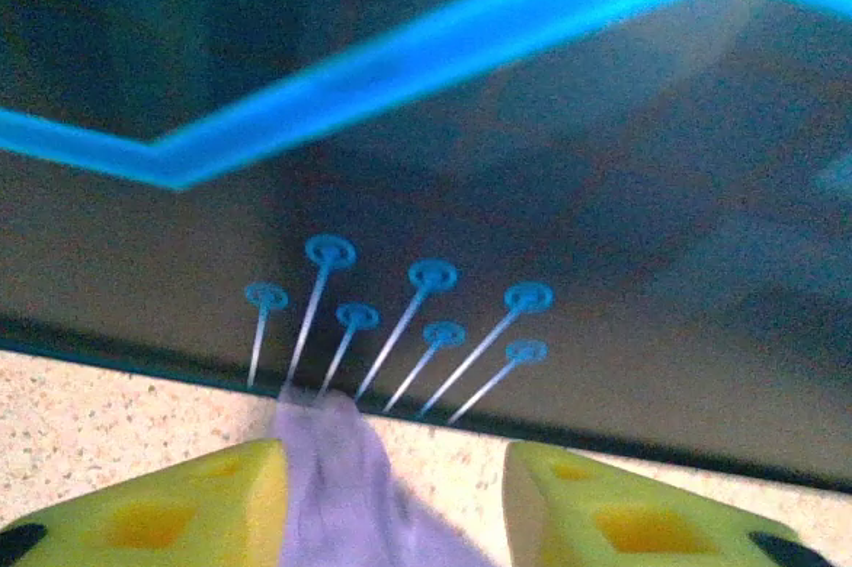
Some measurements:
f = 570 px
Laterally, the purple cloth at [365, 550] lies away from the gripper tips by 1.3 cm left.
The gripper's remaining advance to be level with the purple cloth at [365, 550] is 10.1 cm.
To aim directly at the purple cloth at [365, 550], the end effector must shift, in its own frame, down.
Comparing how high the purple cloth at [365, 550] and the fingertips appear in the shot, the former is lower.
